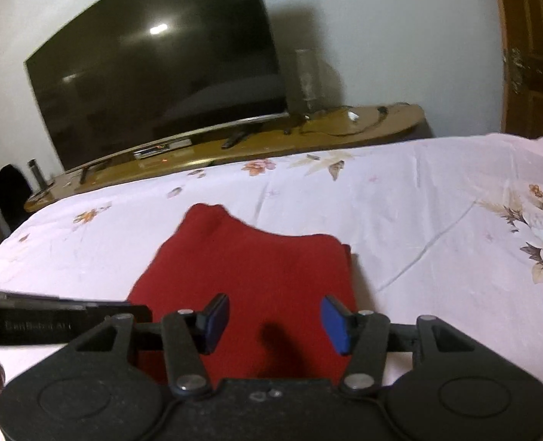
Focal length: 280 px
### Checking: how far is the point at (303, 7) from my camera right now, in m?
0.902 m

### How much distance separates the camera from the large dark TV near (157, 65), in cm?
88.1 cm

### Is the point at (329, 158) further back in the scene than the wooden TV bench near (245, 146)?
no

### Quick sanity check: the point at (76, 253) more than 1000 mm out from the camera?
no

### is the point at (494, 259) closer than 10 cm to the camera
no

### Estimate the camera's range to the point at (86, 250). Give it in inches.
17.2 in

